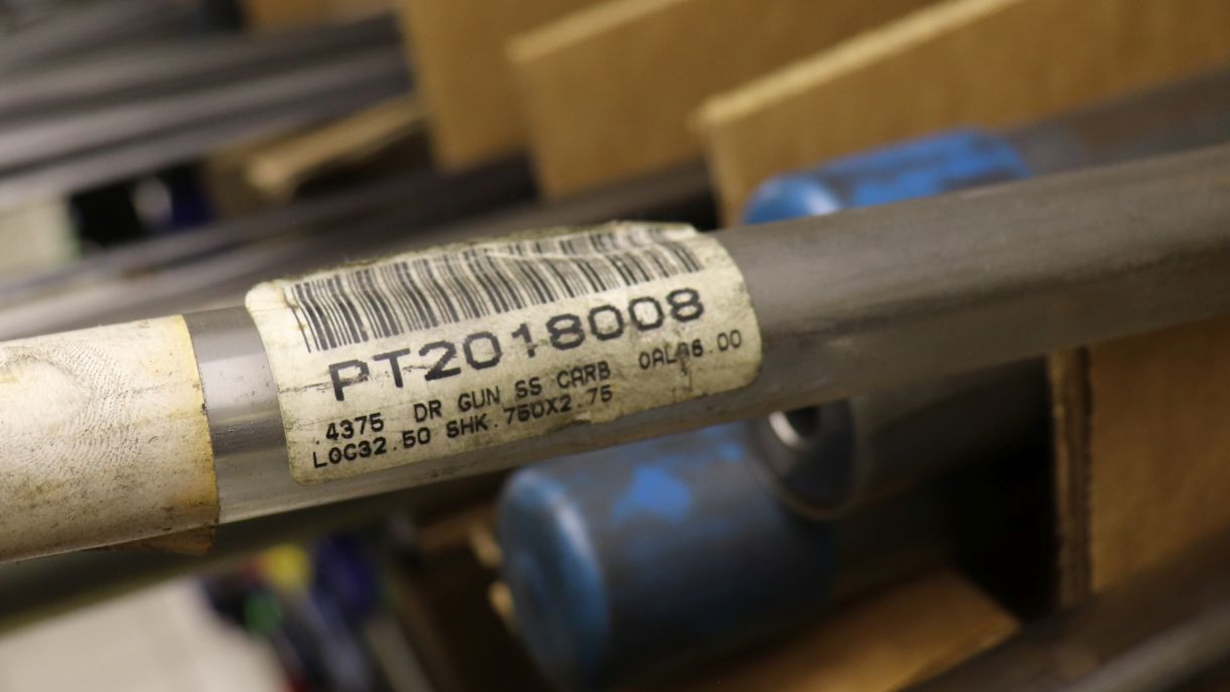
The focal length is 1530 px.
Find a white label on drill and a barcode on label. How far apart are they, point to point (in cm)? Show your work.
White label on drill: pixel (499, 340), depth ≈ 15.6 cm
Barcode on label: pixel (479, 280), depth ≈ 16.1 cm
Gap in the image plane ≈ 0.6 cm
Depth gap = 16.1 - 15.6 = 0.5 cm
Total distance = √(gap in the image plane² + depth gap²) = √(0.6² + 0.5²) = 0.8 cm
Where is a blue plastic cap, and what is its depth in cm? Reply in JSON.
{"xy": [655, 556], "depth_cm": 22.3}
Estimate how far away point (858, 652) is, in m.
0.239
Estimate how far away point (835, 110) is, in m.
0.271
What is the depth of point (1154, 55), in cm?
28.1
